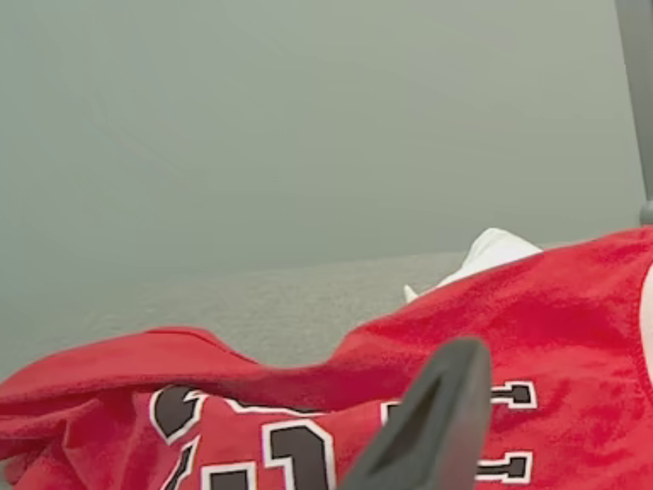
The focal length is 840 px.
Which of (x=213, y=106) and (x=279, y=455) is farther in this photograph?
(x=213, y=106)

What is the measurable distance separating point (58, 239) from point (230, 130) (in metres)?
0.30

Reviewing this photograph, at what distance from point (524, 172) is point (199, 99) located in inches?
14.17

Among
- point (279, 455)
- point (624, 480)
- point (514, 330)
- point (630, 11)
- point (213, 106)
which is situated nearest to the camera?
point (624, 480)

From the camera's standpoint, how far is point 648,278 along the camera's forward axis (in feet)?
1.25

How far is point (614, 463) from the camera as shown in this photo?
1.041ft

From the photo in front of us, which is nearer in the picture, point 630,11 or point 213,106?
point 630,11

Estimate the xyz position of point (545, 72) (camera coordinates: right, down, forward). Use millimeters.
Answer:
(212, -176, 838)

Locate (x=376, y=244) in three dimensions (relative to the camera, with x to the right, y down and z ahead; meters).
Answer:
(0.057, -0.001, 1.005)

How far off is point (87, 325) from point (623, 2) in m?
0.53

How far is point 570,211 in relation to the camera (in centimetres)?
89.4

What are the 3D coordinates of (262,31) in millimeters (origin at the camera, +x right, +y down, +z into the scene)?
(-59, -218, 942)

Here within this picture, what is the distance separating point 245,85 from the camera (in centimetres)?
98.0

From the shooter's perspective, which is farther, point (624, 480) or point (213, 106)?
point (213, 106)

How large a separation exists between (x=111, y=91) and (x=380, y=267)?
21.93 inches

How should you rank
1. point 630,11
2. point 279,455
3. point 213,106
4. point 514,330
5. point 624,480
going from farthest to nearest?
point 213,106
point 630,11
point 514,330
point 279,455
point 624,480

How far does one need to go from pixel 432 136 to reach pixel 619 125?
20.1cm

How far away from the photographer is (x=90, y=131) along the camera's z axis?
1.08m

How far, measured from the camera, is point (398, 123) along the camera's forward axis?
929mm

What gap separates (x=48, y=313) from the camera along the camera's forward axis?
0.69 meters

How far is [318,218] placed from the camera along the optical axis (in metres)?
1.02

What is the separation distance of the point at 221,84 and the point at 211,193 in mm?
135

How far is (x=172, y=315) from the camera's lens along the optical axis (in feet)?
2.00
